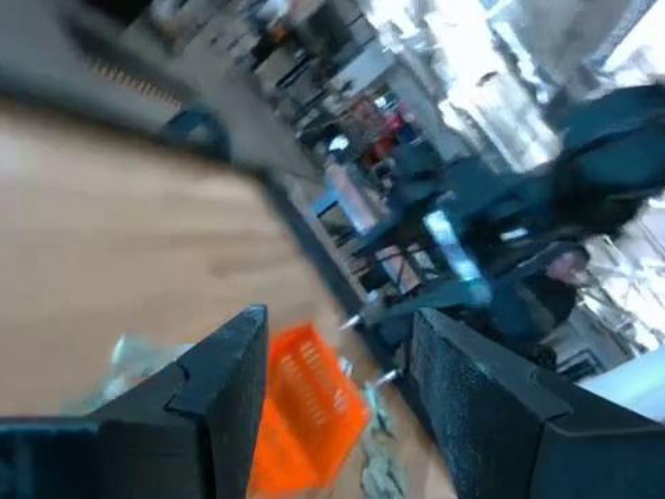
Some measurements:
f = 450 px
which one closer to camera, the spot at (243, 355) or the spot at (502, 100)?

The spot at (243, 355), I think.

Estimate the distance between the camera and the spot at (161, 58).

The spot at (161, 58) sits about 3.59 m away.

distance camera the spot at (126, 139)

It's 0.49 m away.

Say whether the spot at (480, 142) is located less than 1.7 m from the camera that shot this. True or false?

False

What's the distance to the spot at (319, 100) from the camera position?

Around 4.18 m.

